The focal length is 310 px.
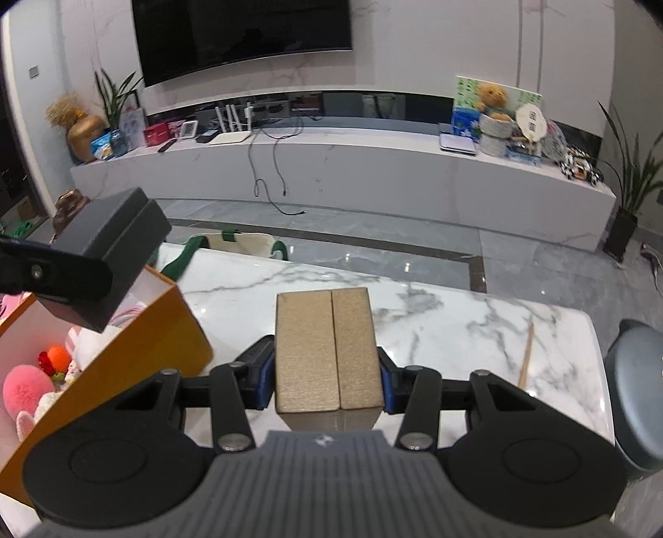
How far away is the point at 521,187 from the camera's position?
1.009 metres

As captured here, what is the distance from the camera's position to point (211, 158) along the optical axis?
135.6 cm

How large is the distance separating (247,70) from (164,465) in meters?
1.644

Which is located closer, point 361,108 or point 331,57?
point 331,57

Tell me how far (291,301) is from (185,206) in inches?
64.33

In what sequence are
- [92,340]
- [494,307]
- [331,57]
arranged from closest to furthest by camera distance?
[92,340] < [494,307] < [331,57]

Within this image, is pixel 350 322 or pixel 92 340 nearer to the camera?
pixel 350 322

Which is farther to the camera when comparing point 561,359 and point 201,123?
point 201,123

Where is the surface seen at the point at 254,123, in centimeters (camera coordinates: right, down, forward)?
(-35.8, -77.2, 138.7)

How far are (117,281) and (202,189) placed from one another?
1553 millimetres

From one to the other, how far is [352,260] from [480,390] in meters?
1.020

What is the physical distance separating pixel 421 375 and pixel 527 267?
45.91 inches

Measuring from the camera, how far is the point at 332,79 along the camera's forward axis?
1.197m

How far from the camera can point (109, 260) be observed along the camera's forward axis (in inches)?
4.65

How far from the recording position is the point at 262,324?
373mm

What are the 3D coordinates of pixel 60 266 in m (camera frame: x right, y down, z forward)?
(-0.106, -0.005, 0.090)

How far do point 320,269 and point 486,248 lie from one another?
36.06 inches

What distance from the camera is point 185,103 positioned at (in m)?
1.449

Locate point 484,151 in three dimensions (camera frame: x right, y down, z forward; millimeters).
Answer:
(642, -515, 1067)

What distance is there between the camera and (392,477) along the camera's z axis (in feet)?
0.151

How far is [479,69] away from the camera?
3.144 feet

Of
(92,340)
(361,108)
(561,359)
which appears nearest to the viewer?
(92,340)

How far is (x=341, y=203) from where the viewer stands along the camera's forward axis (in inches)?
52.52
